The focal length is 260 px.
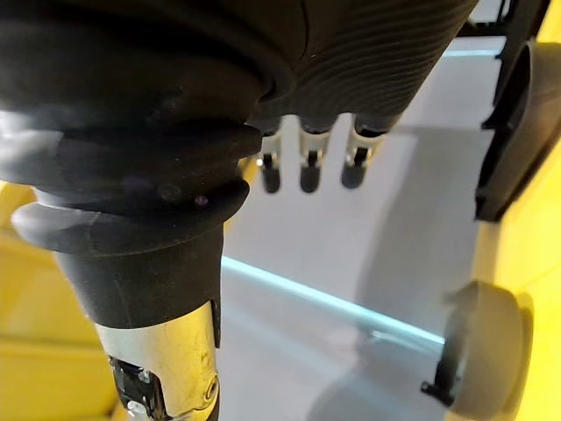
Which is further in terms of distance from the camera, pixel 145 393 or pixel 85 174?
pixel 145 393

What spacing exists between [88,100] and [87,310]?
0.061 metres

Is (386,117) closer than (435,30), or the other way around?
(435,30)

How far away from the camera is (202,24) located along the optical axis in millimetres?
40

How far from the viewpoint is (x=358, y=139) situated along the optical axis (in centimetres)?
13.5

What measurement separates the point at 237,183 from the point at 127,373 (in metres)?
0.071

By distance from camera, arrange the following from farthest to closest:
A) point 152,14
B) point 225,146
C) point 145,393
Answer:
1. point 145,393
2. point 225,146
3. point 152,14

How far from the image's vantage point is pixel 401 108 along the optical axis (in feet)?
0.313

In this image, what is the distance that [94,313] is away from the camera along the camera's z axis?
7.6 cm

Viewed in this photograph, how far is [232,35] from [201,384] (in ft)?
0.343

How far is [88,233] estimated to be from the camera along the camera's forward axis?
58 millimetres

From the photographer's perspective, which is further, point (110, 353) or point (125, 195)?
point (110, 353)

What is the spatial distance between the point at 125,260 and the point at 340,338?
924 mm

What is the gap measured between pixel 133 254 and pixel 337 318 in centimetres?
92.5

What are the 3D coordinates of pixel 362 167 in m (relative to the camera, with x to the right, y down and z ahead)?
(0.058, -0.035, 0.175)

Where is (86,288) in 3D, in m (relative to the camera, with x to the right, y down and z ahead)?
(-0.050, 0.018, 0.071)

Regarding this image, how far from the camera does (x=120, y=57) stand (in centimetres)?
4.2

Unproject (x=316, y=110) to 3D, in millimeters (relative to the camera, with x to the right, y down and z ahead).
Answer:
(14, -35, 83)

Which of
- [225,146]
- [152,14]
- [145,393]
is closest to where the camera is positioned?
[152,14]

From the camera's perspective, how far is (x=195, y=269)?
7.9 cm

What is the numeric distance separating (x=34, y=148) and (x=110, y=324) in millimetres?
53

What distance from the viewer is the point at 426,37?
61 mm

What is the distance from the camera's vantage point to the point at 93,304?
74 mm
